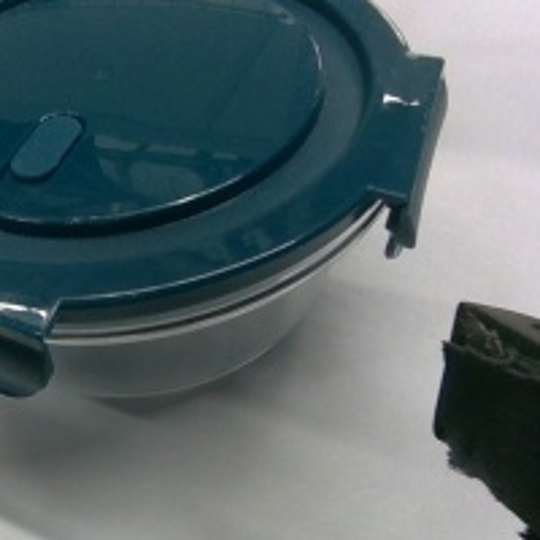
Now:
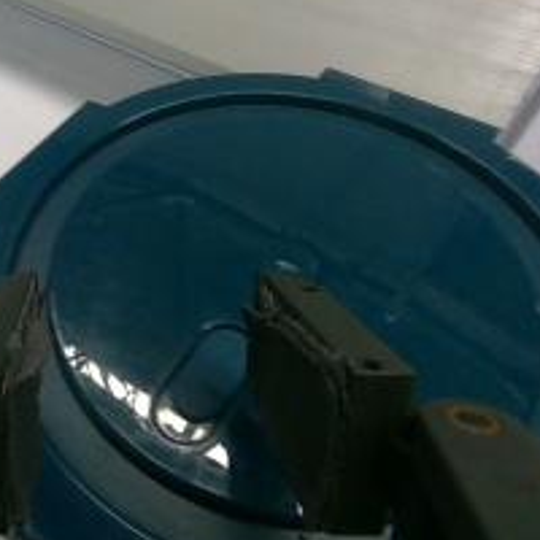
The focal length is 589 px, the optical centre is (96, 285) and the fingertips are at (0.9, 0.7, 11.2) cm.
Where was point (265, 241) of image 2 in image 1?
[81, 64]
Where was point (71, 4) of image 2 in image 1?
out of view
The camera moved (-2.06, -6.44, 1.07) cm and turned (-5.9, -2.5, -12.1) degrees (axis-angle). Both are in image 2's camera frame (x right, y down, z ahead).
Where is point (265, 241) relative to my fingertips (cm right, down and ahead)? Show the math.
In image 1: (81, 64)
Lens distortion: small
Without the rotation = (81, 64) rotated by (5.9, 2.5, 12.1) degrees = (162, -4)
Disparity in y = -4 - 241 = -245 px
Pixels from centre = -4 - 285 = -289 px
Depth = (focal length × move down - pixels from centre × move ahead) / disparity = (589 × (-6.44) - (-289) × 1.07) / (-245) = (-3793.16 - (-309.23)) / (-245) = -3483.93 / (-245) = 14.2 cm
Right of the camera = (x - centre x) × depth / focal length = (265 - 96) × 14.2 / 589 = 4.1 cm
Down from the camera = (y - centre y) × depth / focal length = (241 - 285) × 14.2 / 589 = -1.1 cm
From the fingertips = (right, down, depth) - fingertips = (4.1, -1.1, 14.2) - (0.9, 0.7, 11.2) = (3.2, -1.8, 3.0) cm
Between the fingers? no
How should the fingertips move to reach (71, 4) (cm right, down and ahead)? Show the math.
In image 1: out of view, so can't triangulate
Depth by eye ≈ 29.9 cm
Right of the camera = (x - centre x) × depth / focal length = (71 - 96) × 29.9 / 589 = -1.3 cm
Down from the camera = (y - centre y) × depth / focal length = (4 - 285) × 29.9 / 589 = -14.3 cm
From the fingertips = (right, down, depth) - fingertips = (-1.3, -14.3, 29.9) - (0.9, 0.7, 11.2) = (-2.2, -15.0, 18.7) cm
Between the fingers? no
